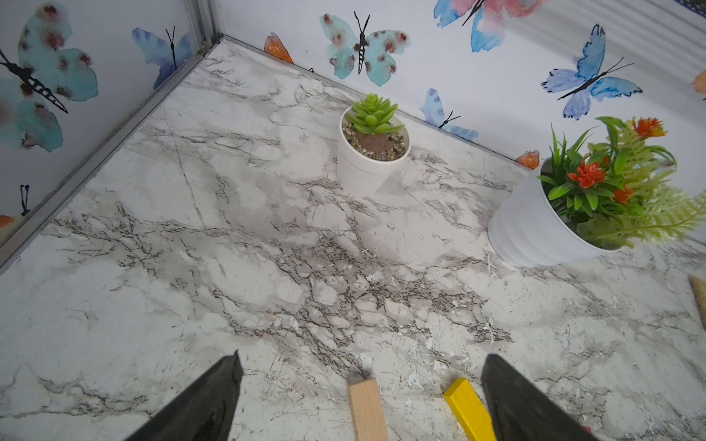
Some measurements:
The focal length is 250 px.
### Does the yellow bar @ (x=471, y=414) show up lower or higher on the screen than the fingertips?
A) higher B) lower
B) lower

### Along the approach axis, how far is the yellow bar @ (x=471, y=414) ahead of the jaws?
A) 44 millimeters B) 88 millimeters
B) 88 millimeters

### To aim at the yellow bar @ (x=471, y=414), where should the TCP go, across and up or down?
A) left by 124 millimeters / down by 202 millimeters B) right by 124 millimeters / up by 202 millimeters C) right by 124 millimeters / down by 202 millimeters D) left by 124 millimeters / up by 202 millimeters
C) right by 124 millimeters / down by 202 millimeters

